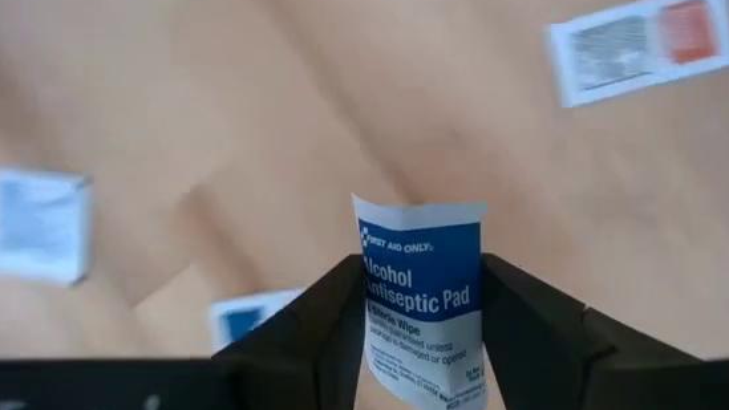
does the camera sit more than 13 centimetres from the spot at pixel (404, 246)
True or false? false
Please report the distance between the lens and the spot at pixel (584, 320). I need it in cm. roughly 6.8 centimetres
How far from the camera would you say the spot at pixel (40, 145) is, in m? roughly 0.203 metres
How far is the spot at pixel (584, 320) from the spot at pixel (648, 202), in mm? roughly 119 millimetres
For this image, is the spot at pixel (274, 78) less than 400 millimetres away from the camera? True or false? true
